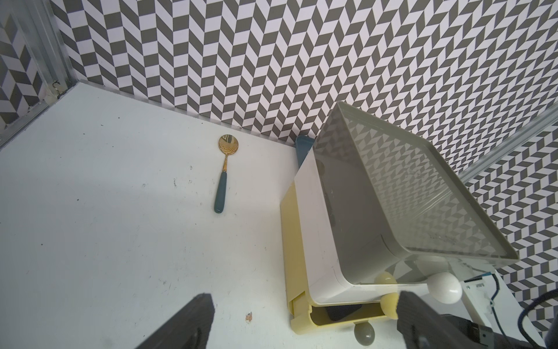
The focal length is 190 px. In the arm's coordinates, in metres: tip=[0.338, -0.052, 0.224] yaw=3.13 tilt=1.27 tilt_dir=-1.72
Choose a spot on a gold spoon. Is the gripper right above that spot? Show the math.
Gold spoon: pixel (227, 141)
Going straight down, the gripper lands: below the image
Gap right in the image: about -0.082 m
Gap up in the image: about 0.340 m
Image right, in the arm's axes = (cos(yaw), sin(yaw)) = (cos(3.13), sin(3.13)) = (-1.000, 0.012)
Image up, in the arm's axes = (-sin(yaw), cos(yaw)) = (-0.012, -1.000)
Move = gap right * image right + gap up * image up = -0.082 * (-1.000, 0.012) + 0.340 * (-0.012, -1.000) = (0.078, -0.341) m
Goal = tip + move = (0.338, -0.052) + (0.078, -0.341) = (0.416, -0.393) m
Length of the move = sqrt(0.078^2 + (-0.341)^2) = 0.350 m
Lined up (within 0.02 m)? 0.350 >= 0.02, so no
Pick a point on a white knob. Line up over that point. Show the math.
White knob: pixel (444, 286)
Going straight down, the gripper lands: below the image
Gap right in the image: about 0.176 m
Gap up in the image: about 0.039 m
Image right, in the arm's axes = (cos(yaw), sin(yaw)) = (cos(3.13), sin(3.13)) = (-1.000, 0.012)
Image up, in the arm's axes = (-sin(yaw), cos(yaw)) = (-0.012, -1.000)
Move = gap right * image right + gap up * image up = 0.176 * (-1.000, 0.012) + 0.039 * (-0.012, -1.000) = (-0.176, -0.037) m
Goal = tip + move = (0.338, -0.052) + (-0.176, -0.037) = (0.162, -0.089) m
Length of the move = sqrt((-0.176)^2 + (-0.037)^2) = 0.180 m
Already lined up (within 0.02 m)? 0.180 >= 0.02, so no
